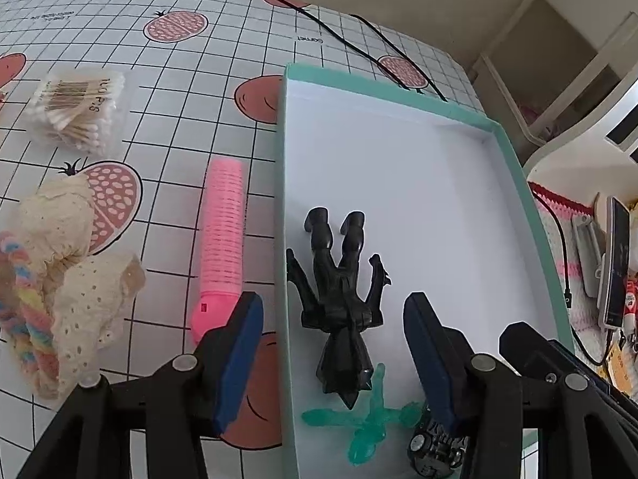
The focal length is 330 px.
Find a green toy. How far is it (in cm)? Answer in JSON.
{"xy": [368, 422], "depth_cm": 14.5}
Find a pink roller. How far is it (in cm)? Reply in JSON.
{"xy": [222, 244], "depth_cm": 16.0}
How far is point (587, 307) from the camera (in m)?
0.303
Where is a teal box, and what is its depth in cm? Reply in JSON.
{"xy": [511, 169], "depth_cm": 29.7}
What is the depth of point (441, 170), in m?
0.281
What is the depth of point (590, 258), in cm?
33.1
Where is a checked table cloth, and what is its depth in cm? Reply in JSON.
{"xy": [182, 23], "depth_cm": 27.6}
